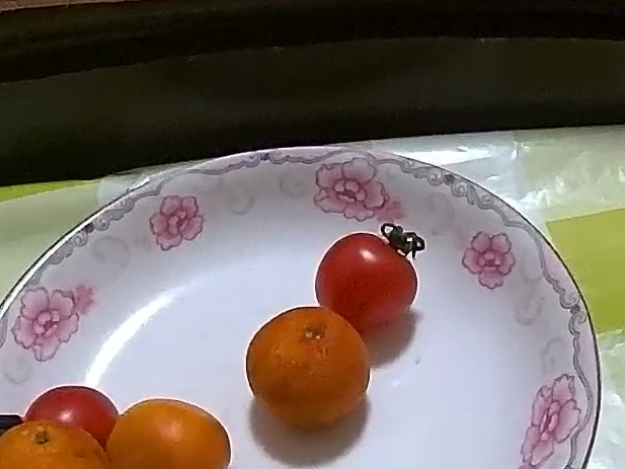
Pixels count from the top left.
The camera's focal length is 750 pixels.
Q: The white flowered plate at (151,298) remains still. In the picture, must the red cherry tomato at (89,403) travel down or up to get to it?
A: Up
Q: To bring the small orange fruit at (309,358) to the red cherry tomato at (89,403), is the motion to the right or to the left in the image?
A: Left
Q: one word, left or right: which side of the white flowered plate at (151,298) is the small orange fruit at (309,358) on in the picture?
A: Right
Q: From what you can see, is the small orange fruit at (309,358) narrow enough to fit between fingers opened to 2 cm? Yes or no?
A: No
